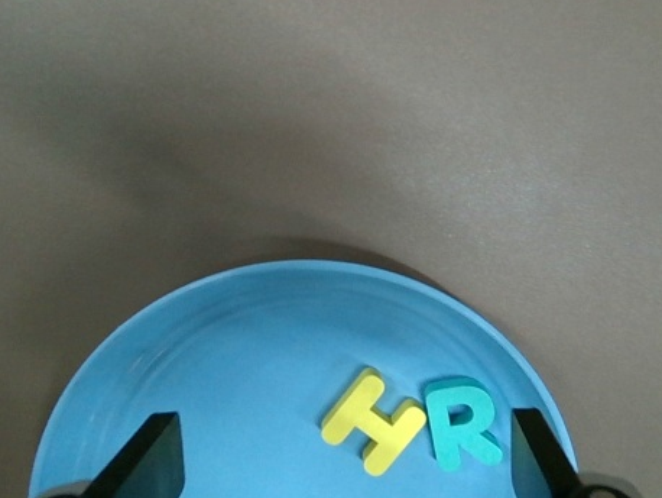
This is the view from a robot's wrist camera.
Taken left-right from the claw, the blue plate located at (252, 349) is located 3.9 cm left.
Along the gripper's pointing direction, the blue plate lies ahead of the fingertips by 4.8 cm.
